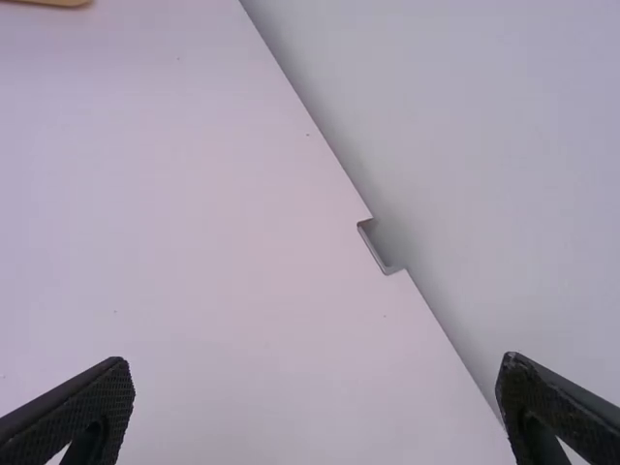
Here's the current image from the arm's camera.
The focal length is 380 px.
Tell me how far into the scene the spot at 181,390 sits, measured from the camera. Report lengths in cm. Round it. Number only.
26

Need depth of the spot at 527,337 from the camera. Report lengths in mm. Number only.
337

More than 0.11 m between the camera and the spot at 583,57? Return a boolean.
True

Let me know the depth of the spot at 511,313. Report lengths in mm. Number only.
344

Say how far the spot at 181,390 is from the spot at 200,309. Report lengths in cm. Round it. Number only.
6

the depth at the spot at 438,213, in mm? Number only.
385

